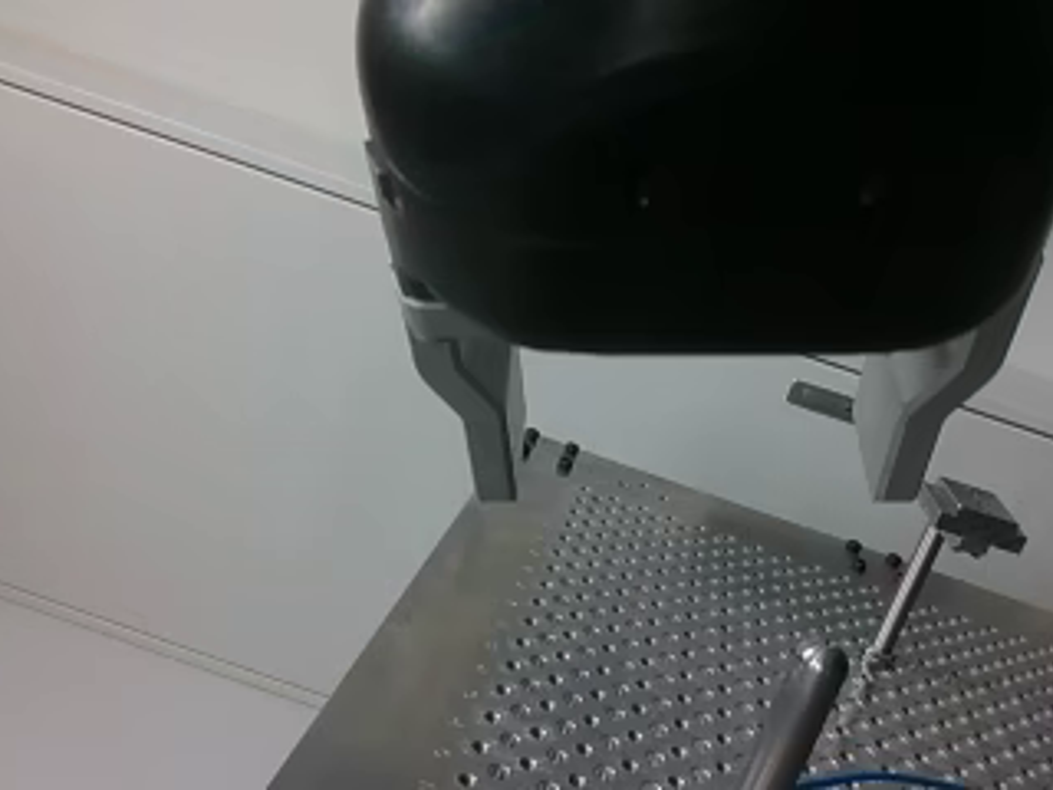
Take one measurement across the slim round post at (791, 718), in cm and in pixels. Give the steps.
Actual span ≈ 1.2 cm
Opposite edges: (770, 708), (821, 732)
Span in pixels = √((821 - 770)² + (732 - 708)²) = 56 px
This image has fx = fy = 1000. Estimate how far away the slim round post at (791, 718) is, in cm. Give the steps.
Distance = focal length · actual span / span in pixels = 1000 · 1.2 / 56 = 21.4 cm
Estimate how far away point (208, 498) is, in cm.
128.6
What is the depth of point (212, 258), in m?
1.185
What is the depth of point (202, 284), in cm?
119.7
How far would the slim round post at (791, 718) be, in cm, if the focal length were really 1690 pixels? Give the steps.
Distance = focal length · actual span / span in pixels = 1690 · 1.2 / 56 = 36.2 cm
